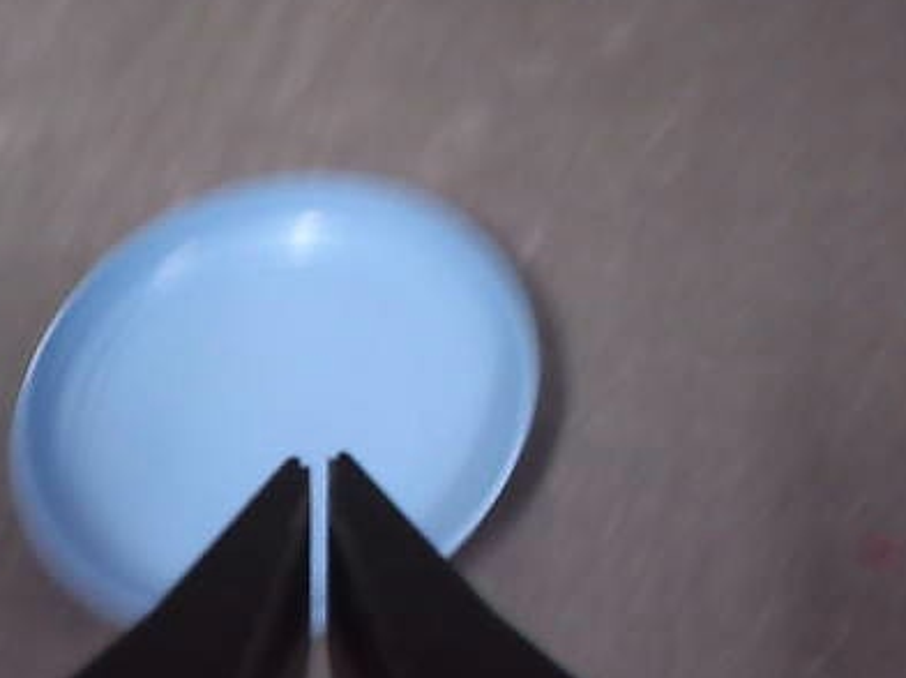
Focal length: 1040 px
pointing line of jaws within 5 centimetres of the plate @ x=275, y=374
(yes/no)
No.

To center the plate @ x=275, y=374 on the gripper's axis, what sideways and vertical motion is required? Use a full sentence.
It's 1.6 centimetres left and 13.2 centimetres down in the gripper's frame.

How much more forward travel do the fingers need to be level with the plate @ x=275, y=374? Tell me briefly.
Close to 27.1 centimetres.

